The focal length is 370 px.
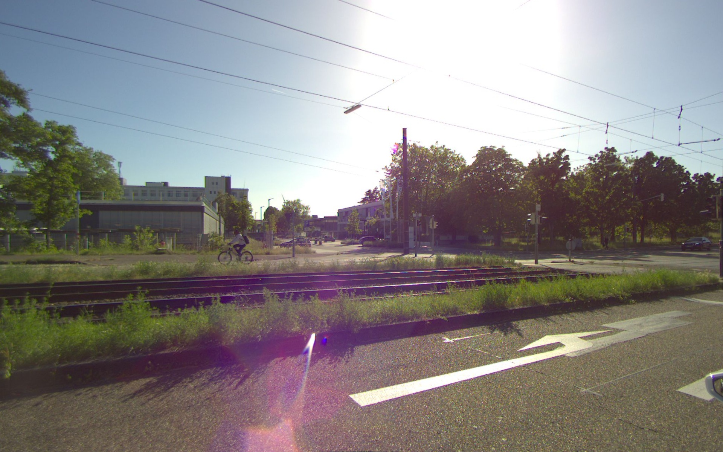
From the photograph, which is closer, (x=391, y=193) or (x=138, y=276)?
(x=138, y=276)

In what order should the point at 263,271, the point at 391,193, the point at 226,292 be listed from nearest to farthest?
the point at 226,292 → the point at 263,271 → the point at 391,193

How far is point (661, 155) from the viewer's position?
57688 mm

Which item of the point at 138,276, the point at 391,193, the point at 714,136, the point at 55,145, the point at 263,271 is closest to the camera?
the point at 138,276

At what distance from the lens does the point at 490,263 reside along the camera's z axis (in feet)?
58.6

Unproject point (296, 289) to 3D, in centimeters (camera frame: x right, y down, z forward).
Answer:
(-161, 138, 877)

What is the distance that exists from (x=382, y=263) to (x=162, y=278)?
786 centimetres

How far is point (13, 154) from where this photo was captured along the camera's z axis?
23.1 meters

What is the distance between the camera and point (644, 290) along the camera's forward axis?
9390mm

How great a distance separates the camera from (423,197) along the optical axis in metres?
63.1

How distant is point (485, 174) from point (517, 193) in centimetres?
440

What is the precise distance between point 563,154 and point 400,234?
26076mm

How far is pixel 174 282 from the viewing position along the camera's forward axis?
10154 millimetres

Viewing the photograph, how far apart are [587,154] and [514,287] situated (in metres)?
55.7

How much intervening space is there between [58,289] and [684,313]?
533 inches

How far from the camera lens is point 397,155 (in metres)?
64.8

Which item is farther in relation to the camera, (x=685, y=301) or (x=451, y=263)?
(x=451, y=263)

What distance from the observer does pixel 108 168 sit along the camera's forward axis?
79.9 meters

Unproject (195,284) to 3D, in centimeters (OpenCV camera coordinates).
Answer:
(-470, 149, 1031)

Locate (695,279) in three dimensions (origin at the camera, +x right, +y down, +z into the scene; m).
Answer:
(10.31, 1.51, 11.55)

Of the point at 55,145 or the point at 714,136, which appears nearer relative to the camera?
the point at 714,136

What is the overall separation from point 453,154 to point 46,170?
54705 millimetres

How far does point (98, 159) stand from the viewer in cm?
7979
